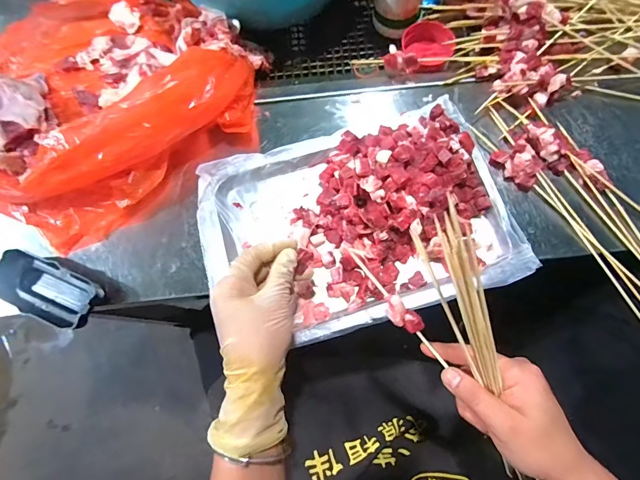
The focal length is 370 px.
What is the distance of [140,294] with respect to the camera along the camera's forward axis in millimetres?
412

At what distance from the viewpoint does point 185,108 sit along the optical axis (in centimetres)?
40.1

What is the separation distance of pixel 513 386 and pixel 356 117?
1.080ft

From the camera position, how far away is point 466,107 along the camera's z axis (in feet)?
1.41

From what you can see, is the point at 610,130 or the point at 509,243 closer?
the point at 509,243

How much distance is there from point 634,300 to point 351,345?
1.151ft

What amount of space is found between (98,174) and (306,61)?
0.925ft

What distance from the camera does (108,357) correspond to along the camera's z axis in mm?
938

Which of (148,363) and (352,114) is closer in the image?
(352,114)

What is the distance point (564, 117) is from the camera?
41.1 cm

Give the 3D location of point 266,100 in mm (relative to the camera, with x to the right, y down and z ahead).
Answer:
(-62, -169, 461)

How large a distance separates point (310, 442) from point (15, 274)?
0.36 meters

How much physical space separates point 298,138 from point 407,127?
129 mm

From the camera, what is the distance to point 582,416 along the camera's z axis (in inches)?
17.17

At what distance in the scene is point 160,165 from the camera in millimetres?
438

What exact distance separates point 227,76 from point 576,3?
1.362 feet

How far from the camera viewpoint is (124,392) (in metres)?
0.92

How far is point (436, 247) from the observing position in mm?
363

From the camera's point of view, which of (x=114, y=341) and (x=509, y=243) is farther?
(x=114, y=341)

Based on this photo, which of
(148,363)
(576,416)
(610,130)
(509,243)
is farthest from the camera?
(148,363)

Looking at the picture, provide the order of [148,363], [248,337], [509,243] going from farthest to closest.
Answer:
1. [148,363]
2. [509,243]
3. [248,337]

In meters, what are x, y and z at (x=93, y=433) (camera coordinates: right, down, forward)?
(-0.525, 0.456, 0.915)

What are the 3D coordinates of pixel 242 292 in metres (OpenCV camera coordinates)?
(-0.059, 0.042, 0.298)
